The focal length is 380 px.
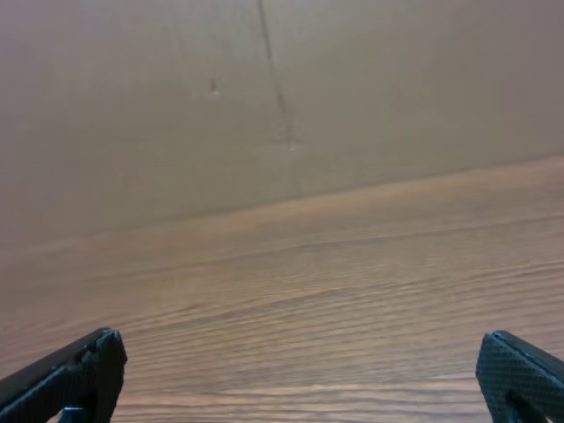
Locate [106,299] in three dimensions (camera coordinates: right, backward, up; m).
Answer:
(-0.232, -0.516, -0.116)

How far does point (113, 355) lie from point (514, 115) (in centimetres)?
62.6

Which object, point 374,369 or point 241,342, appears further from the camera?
point 241,342

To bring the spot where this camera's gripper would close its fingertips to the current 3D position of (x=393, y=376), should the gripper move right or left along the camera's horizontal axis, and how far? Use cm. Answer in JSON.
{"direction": "right", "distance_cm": 8.3}

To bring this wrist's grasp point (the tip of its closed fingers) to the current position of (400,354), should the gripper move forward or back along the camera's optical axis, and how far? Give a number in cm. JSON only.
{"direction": "forward", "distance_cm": 21.6}

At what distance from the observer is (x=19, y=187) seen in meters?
0.728

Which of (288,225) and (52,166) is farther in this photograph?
(52,166)

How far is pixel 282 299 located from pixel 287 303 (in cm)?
1.0

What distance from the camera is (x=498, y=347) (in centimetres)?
8.4

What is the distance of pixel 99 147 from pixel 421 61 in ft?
1.780

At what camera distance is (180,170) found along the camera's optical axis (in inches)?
26.24

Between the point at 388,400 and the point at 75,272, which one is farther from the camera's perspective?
the point at 75,272

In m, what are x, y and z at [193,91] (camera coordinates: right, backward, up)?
(-0.139, -0.605, 0.189)

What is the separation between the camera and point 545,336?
0.946 ft

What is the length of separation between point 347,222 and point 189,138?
29.9 cm

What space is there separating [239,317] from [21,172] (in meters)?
0.557

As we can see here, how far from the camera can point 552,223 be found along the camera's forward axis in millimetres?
411

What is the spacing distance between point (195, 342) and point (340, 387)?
16.2 cm

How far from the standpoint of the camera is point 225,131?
0.626 m

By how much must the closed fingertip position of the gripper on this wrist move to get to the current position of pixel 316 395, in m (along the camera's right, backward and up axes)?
(0.023, -0.203, -0.110)

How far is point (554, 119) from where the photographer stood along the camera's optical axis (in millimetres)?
544

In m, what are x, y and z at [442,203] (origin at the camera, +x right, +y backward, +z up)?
(0.222, -0.515, 0.011)

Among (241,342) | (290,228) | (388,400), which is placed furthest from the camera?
(290,228)

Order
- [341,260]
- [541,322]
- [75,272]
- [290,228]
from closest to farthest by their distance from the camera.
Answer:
[541,322], [341,260], [290,228], [75,272]

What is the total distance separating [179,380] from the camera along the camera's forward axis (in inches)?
13.80

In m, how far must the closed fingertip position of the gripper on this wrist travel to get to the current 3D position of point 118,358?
0.045

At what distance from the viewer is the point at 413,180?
1.984ft
